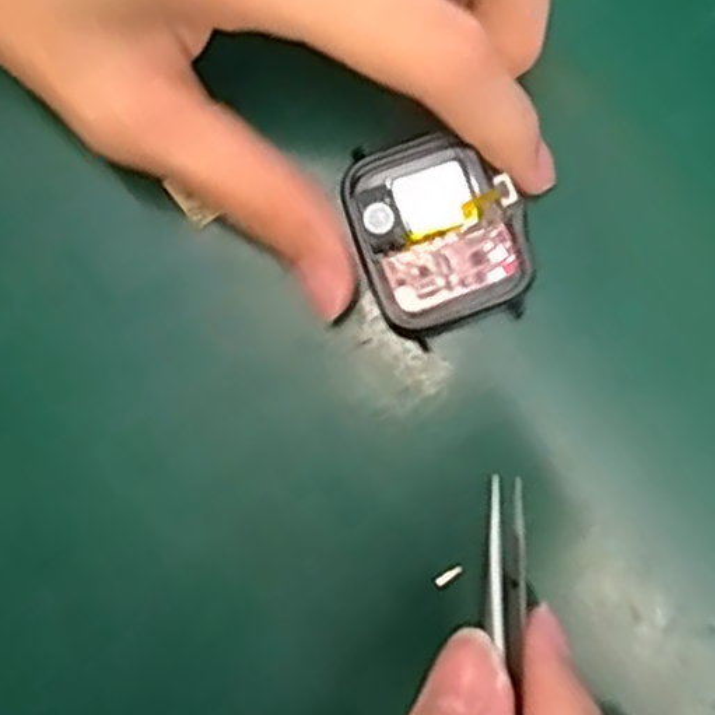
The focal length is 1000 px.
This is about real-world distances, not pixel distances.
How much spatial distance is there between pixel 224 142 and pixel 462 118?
0.052m

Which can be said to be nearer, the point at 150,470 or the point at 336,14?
the point at 336,14

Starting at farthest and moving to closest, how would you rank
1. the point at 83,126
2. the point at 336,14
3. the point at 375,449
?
the point at 375,449 → the point at 83,126 → the point at 336,14

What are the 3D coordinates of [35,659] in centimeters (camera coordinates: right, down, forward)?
(-7.3, 6.8, 24.6)

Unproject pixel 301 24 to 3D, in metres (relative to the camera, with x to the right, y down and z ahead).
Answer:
(-0.011, -0.064, 0.187)

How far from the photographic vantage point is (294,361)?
0.788 feet

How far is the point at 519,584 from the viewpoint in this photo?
20.8 centimetres

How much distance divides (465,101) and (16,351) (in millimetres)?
126

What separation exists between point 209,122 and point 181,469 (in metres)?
0.082

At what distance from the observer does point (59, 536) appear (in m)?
0.247

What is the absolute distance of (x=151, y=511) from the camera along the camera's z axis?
0.797ft

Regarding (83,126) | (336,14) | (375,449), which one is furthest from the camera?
(375,449)

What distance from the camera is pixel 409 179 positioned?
0.231 m

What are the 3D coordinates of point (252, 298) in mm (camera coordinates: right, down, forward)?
(-25, -15, 243)

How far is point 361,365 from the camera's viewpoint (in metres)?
0.238

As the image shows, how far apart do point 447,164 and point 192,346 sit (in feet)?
0.245

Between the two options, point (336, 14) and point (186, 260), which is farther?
point (186, 260)

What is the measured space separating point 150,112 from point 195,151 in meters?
0.012

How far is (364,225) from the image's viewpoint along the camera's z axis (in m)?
0.231

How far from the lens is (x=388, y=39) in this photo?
18.8 cm

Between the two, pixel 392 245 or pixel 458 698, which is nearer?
pixel 458 698

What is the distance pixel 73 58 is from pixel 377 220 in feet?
0.244

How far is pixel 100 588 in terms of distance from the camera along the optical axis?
0.244 metres
